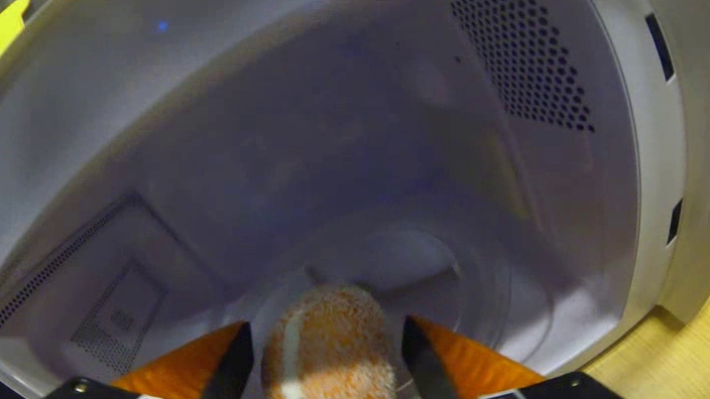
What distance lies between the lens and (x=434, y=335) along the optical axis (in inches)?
5.03

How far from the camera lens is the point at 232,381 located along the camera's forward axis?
0.107m

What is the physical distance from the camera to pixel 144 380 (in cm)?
7.8

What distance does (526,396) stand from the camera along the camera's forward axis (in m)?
0.067

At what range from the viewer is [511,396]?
70mm

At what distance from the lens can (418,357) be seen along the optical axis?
0.418 feet

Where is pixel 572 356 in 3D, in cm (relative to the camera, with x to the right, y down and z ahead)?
(10.3, 8.1, 10.7)

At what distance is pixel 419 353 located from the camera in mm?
127

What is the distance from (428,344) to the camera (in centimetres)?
12.3

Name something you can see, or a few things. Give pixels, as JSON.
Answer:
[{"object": "food", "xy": [330, 388]}, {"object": "microwave", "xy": [321, 126]}]
